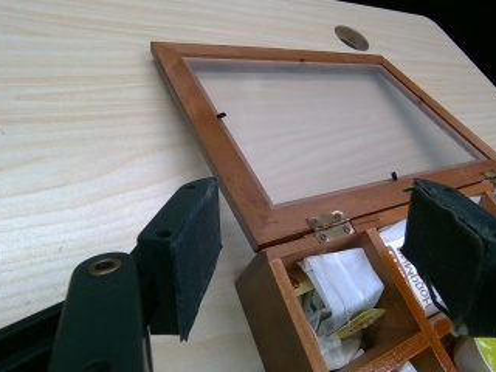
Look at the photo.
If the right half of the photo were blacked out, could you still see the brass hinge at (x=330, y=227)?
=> No
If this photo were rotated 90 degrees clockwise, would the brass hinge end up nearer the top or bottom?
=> Bottom
